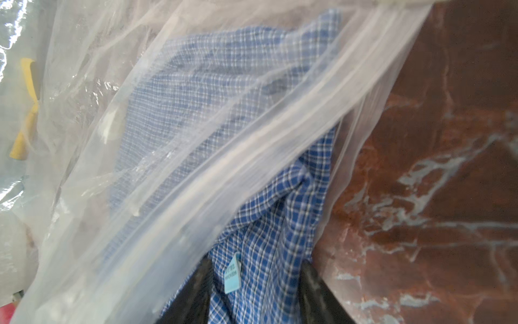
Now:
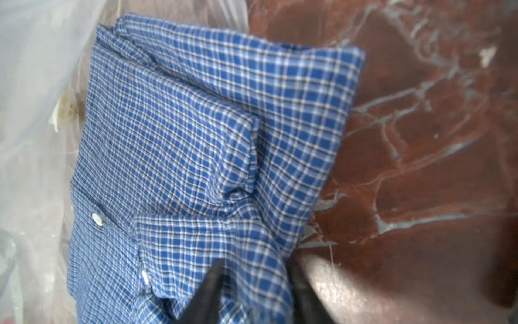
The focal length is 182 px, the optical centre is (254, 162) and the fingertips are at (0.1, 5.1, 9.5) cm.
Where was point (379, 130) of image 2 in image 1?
[488, 252]
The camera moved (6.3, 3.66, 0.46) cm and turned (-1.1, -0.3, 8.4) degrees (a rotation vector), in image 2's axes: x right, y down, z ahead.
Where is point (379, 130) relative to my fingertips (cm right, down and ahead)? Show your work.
Match in image 1: (488, 252)
Lens distortion: small
Corrected for the turn = (488, 252) rotated by (1.1, 0.3, -8.4) degrees = (499, 213)
Disparity in x = 499 - 379 = 120 px
Pixels from centre = 499 - 254 = 245 px
Depth = (focal length * move right - pixels from centre * move ahead) / disparity = (182 * 6.3 - 245 * 0.46) / 120 = (1146.6 - 112.7) / 120 = 1033.9 / 120 = 8.6 cm
Right of the camera = (x - centre x) * depth / focal length = (379 - 254) * 8.6 / 182 = 5.9 cm
Down from the camera = (y - centre y) * depth / focal length = (130 - 162) * 8.6 / 182 = -1.5 cm
Offset = (right, down, depth) - fingertips = (5.9, -1.5, 8.6) - (0.1, 5.1, 9.5) = (5.8, -6.6, -0.9) cm
Between the fingers? no
